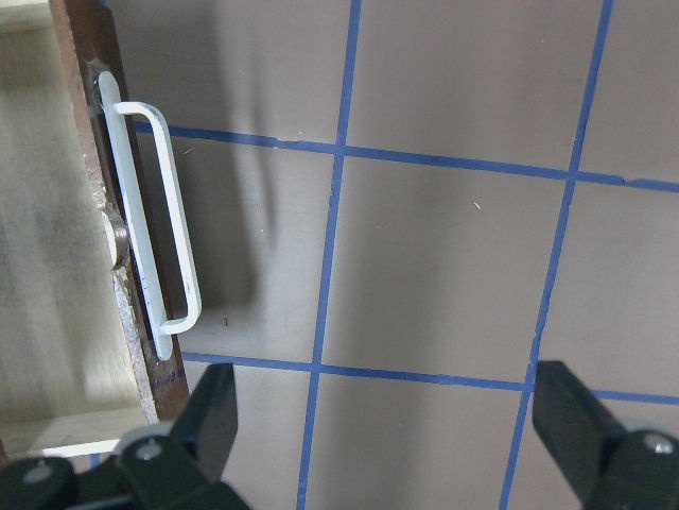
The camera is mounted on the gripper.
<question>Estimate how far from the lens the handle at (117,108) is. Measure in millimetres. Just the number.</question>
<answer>334</answer>
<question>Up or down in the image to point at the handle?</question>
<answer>up</answer>
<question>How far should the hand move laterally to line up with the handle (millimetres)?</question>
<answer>left 171</answer>
